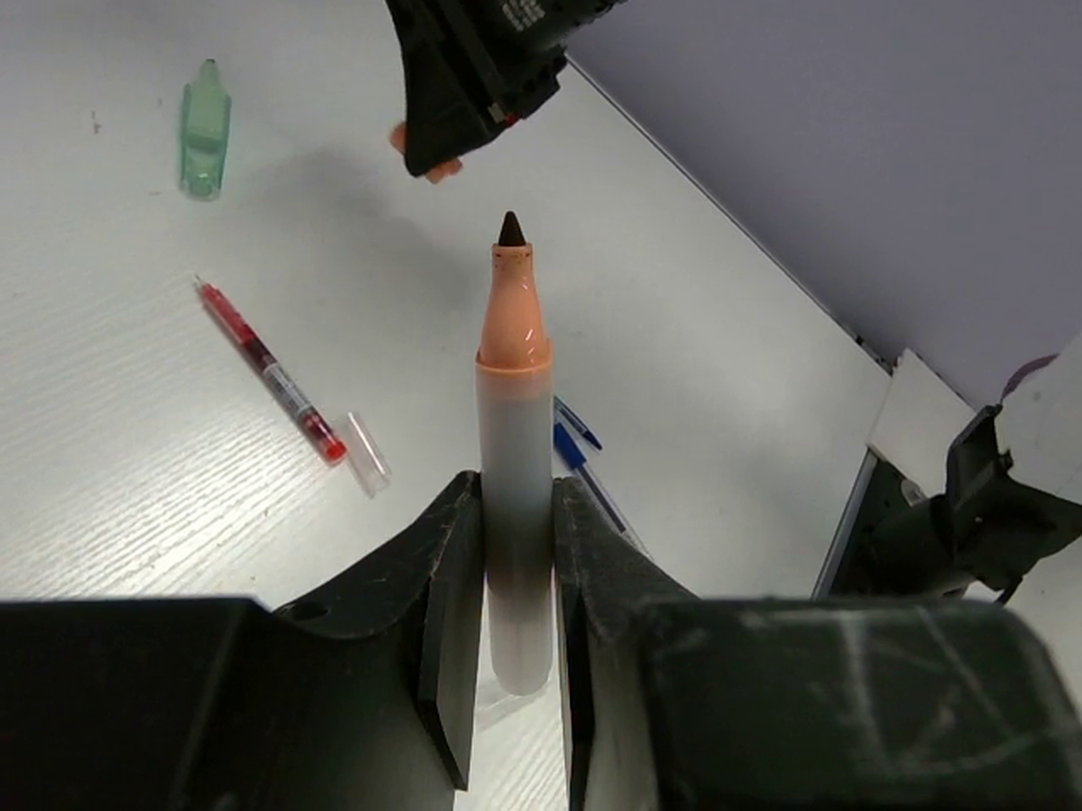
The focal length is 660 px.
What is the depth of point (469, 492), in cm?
12.9
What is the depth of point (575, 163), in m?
0.576
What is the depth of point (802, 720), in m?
0.030
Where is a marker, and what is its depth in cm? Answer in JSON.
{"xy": [516, 347], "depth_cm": 11.7}
